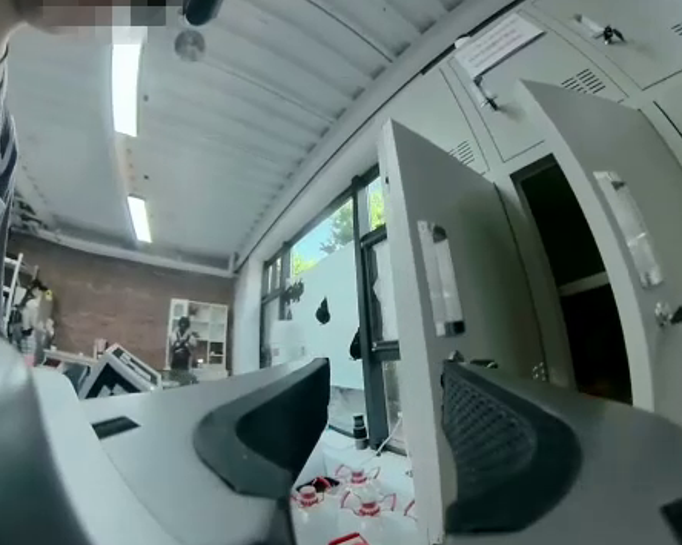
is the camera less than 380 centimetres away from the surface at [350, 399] Yep
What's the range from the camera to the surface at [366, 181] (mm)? Around 2028 millimetres.
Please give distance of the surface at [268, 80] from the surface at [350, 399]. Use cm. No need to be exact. About 257 centimetres, straight-line.
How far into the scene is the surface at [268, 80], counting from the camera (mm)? That's 1419 millimetres.
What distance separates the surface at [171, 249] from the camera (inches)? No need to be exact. Looks like 155 inches.
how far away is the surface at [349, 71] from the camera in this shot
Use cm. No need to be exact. Close to 136 centimetres.
